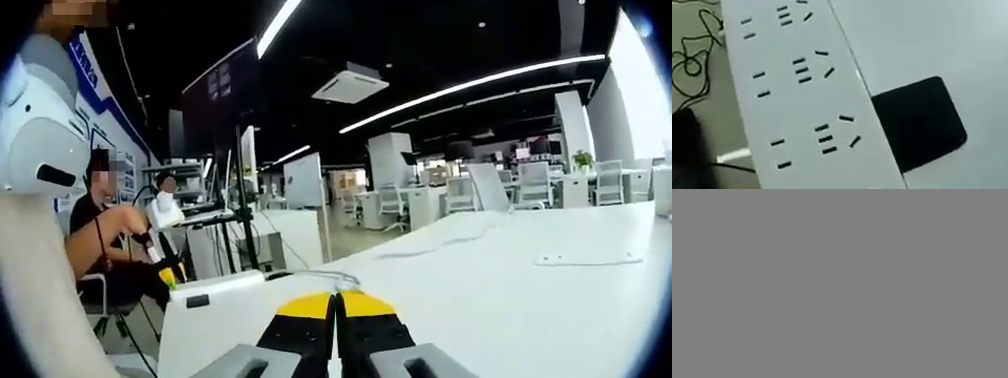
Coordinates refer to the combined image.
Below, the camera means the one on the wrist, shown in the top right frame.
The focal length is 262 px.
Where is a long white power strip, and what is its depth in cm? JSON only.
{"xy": [804, 103], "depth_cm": 14.2}
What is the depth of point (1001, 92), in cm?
17.4
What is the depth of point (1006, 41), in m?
0.193
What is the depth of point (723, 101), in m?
0.894
